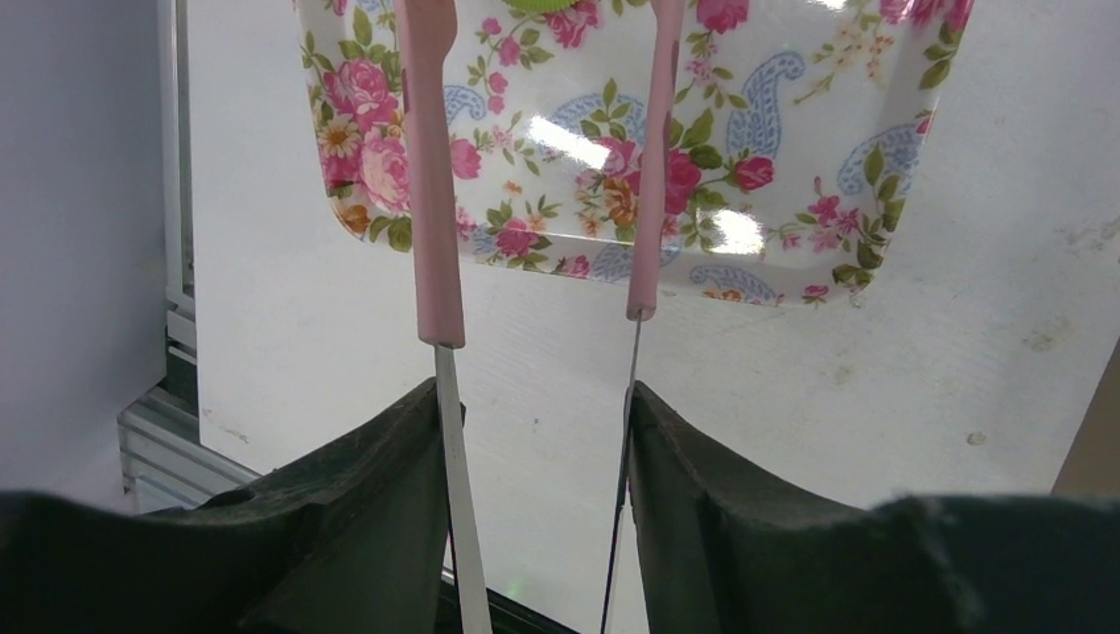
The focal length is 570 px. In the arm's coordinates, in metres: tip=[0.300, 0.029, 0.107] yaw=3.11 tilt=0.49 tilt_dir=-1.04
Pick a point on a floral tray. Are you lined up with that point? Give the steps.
Floral tray: pixel (810, 75)
Where the gripper would land: (604, 273)
Gap right in the image ≈ 0.062 m
Gap up in the image ≈ 0.071 m
Image right, in the arm's axes = (cos(yaw), sin(yaw)) = (cos(3.11), sin(3.11)) = (-1.000, 0.032)
Image up, in the arm's axes = (-sin(yaw), cos(yaw)) = (-0.032, -1.000)
Move = gap right * image right + gap up * image up = 0.062 * (-1.000, 0.032) + 0.071 * (-0.032, -1.000) = (-0.064, -0.069) m
Goal = tip + move = (0.300, 0.029) + (-0.064, -0.069) = (0.236, -0.040) m
Distance to move = sqrt((-0.064)^2 + (-0.069)^2) = 0.094 m
Lined up (within 0.02 m)? 0.094 >= 0.02, so no
